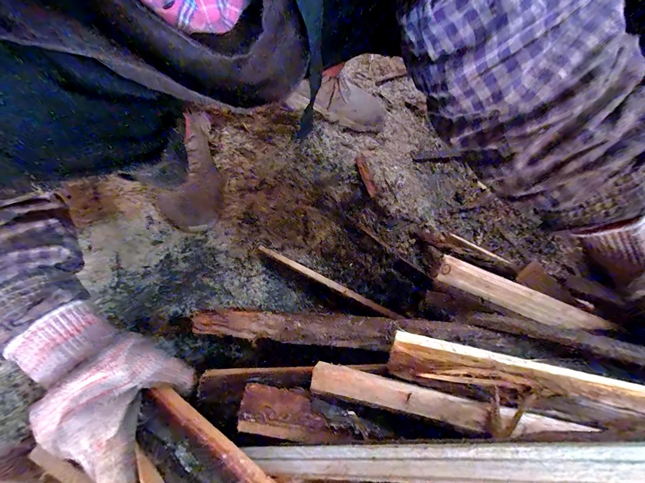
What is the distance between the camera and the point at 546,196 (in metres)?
0.218

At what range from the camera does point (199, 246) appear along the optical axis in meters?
0.383

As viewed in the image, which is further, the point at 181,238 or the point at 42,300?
the point at 181,238

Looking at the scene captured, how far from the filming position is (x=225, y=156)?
42.8cm

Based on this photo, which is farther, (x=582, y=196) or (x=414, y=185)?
(x=414, y=185)

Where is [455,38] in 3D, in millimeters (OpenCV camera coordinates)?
(82, -125, 171)

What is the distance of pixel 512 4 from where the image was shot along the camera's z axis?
5.73 inches

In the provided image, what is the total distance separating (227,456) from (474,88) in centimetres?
28.9

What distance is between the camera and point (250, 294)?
0.360 meters

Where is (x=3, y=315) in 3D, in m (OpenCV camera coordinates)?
(-0.232, 0.054, 0.203)

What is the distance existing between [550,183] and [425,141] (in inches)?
13.21

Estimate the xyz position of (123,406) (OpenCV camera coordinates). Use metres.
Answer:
(-0.146, 0.121, 0.205)

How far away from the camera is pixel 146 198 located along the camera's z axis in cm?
38.9

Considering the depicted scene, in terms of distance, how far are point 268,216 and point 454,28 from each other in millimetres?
295

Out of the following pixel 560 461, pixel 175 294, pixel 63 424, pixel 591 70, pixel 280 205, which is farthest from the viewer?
pixel 280 205

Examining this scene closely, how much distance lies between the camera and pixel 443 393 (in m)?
0.191

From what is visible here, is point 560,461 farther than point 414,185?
No

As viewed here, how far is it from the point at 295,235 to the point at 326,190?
0.091 m

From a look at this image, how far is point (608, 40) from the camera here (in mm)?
161

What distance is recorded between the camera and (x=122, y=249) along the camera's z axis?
0.374 m

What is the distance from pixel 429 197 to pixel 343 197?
14.5 cm

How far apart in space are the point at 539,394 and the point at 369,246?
249 millimetres

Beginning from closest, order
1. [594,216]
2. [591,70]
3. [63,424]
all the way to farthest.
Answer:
[591,70], [63,424], [594,216]
